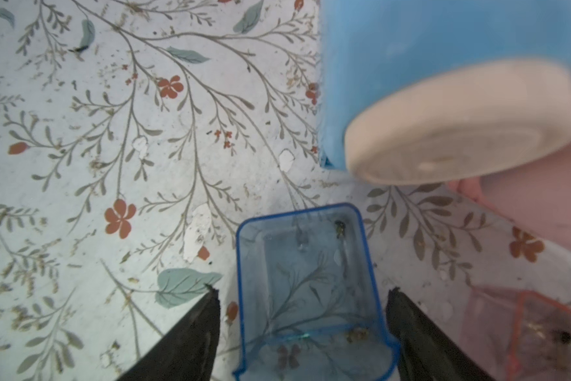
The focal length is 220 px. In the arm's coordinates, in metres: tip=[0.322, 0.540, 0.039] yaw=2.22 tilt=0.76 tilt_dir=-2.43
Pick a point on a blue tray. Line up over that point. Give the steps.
Blue tray: at (299, 254)
Going straight down, the gripper lands at: (307, 302)
Gap right in the image ≈ -0.003 m
Gap up in the image ≈ 0.020 m
Image right, in the arm's axes = (cos(yaw), sin(yaw)) = (cos(2.22), sin(2.22)) = (-0.605, 0.797)
Image up, in the arm's axes = (-sin(yaw), cos(yaw)) = (-0.797, -0.605)
Move = gap right × image right + gap up × image up = -0.003 × (-0.605, 0.797) + 0.020 × (-0.797, -0.605) = (-0.014, -0.014) m
Target = tip + move = (0.322, 0.540) + (-0.014, -0.014) = (0.308, 0.526) m
Length of the move = √((-0.014)² + (-0.014)²) = 0.01980 m
Already lined up (within 0.02 m)? 0.01980 < 0.02, so yes
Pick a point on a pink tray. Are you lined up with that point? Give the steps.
Pink tray: at (552, 325)
Going straight down, the gripper lands at: (307, 302)
Gap right in the image ≈ 0.111 m
Gap up in the image ≈ -0.008 m
Image right, in the arm's axes = (cos(yaw), sin(yaw)) = (cos(2.22), sin(2.22)) = (-0.605, 0.797)
Image up, in the arm's axes = (-sin(yaw), cos(yaw)) = (-0.797, -0.605)
Move = gap right × image right + gap up × image up = 0.111 × (-0.605, 0.797) + (-0.008) × (-0.797, -0.605) = (-0.061, 0.093) m
Target = tip + move = (0.322, 0.540) + (-0.061, 0.093) = (0.261, 0.633) m
Length of the move = √((-0.061)² + 0.093²) = 0.111 m
Lined up (within 0.02 m)? 0.111 ≥ 0.02, so no
